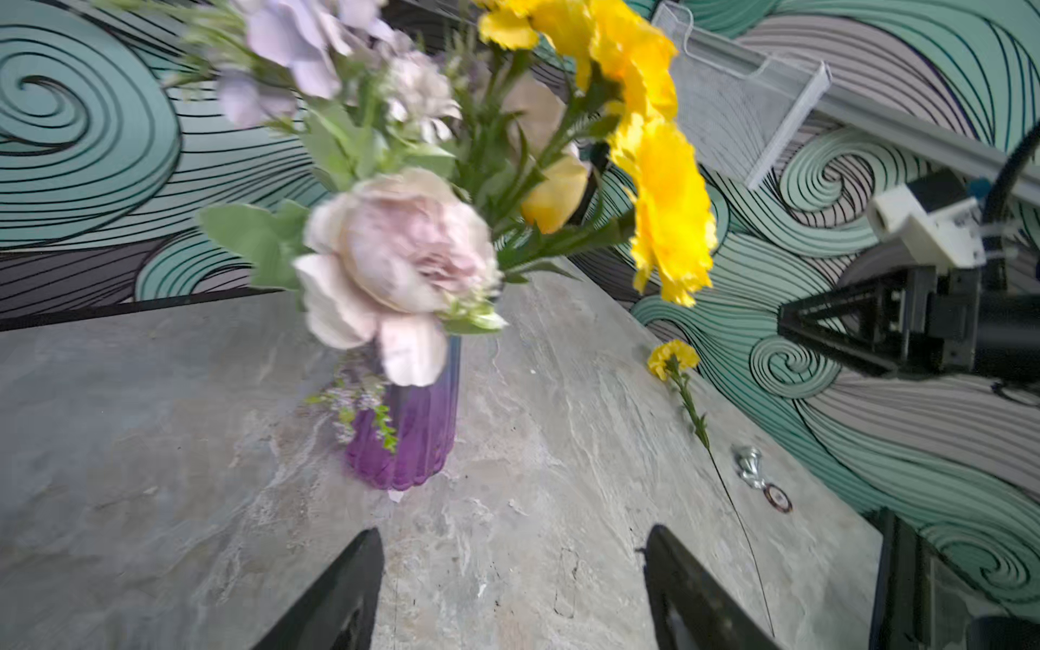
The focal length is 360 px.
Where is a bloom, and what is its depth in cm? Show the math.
Pixel: (398, 242)
Edge pixels: (340, 348), (446, 183)
Span in the image = √((446 - 340)² + (348 - 183)²) = 196 px
Real span ≈ 6.3 cm
Distance = focal length × real span / span in the image = 360 × 6.3 / 196 = 11.6 cm
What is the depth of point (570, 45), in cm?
17.7
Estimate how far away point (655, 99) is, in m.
0.16
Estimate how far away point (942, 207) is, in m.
0.26
